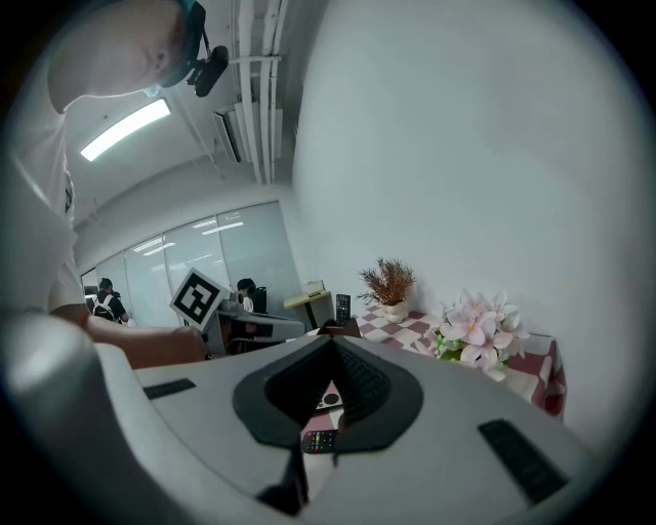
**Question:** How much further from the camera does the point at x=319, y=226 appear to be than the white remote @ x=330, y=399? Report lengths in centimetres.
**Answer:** 131 cm

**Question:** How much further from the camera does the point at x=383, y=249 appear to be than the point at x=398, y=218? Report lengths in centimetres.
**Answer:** 14 cm

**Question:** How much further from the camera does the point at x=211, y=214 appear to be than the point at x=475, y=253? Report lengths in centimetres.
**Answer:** 180 cm

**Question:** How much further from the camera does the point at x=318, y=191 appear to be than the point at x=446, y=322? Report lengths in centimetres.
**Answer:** 112 cm

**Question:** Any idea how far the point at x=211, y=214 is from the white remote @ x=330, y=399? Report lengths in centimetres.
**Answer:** 292 cm

